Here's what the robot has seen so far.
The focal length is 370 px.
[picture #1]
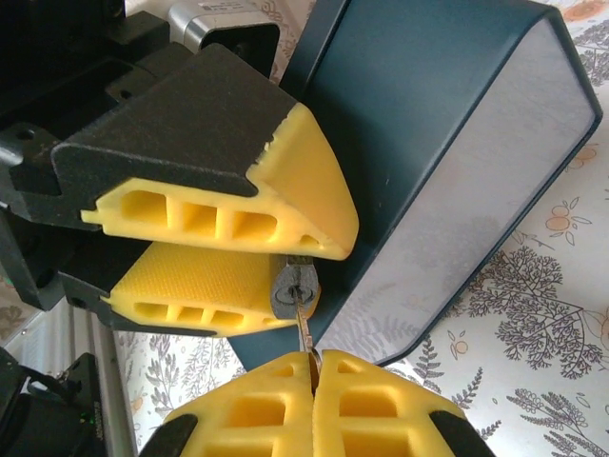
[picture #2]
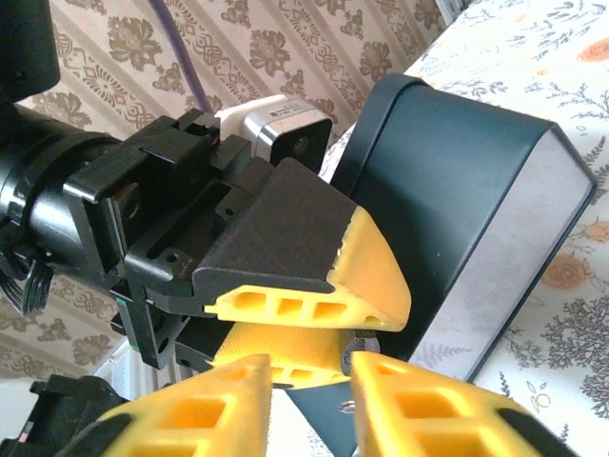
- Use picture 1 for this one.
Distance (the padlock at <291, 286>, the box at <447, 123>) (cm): 6.6
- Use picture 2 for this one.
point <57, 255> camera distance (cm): 12.8
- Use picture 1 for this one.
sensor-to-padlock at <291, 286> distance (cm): 10.4
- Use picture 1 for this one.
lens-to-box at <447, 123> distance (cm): 10.9
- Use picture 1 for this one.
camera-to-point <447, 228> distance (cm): 14.5
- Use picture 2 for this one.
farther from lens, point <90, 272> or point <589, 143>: point <589, 143>
